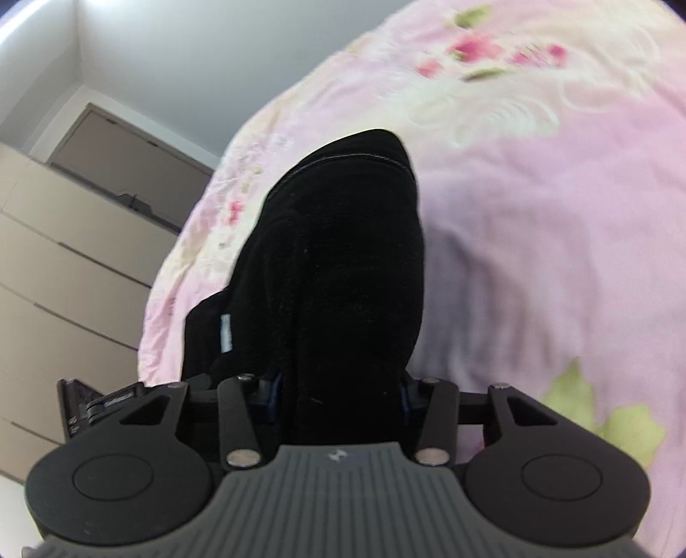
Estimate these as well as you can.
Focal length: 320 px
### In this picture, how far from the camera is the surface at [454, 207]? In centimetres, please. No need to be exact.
Around 22 centimetres.

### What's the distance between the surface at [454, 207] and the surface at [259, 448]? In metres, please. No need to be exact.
Around 0.21 metres, point to point.

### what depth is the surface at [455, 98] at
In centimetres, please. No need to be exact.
About 25 centimetres.

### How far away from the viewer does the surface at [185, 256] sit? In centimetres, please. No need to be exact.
I'd say 80 centimetres.

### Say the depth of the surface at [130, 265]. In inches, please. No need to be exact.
Estimated at 73 inches.

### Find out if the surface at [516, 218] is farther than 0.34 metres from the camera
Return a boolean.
False

